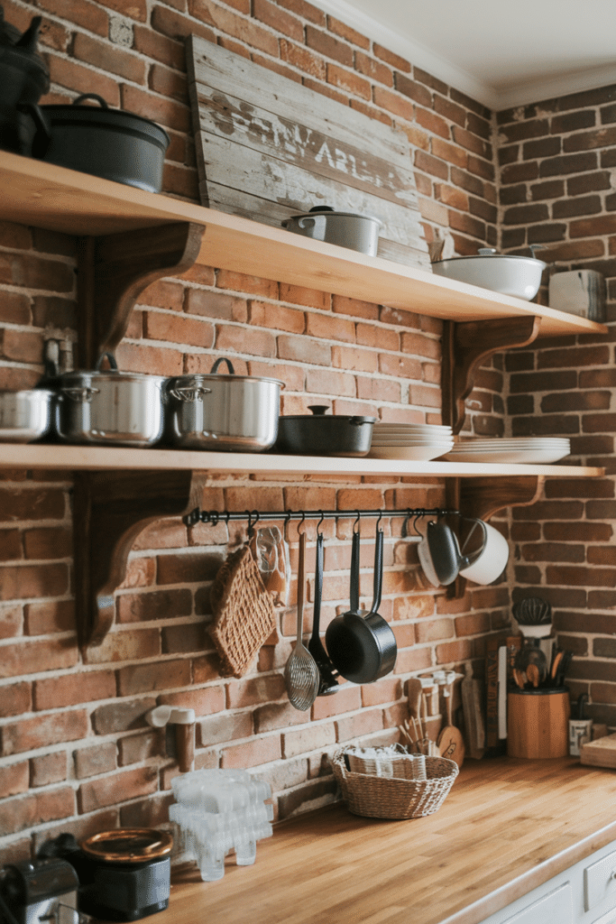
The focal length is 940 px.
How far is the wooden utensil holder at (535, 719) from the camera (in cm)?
285.4
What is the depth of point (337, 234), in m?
2.01
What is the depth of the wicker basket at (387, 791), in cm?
223.4
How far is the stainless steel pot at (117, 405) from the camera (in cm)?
148.1
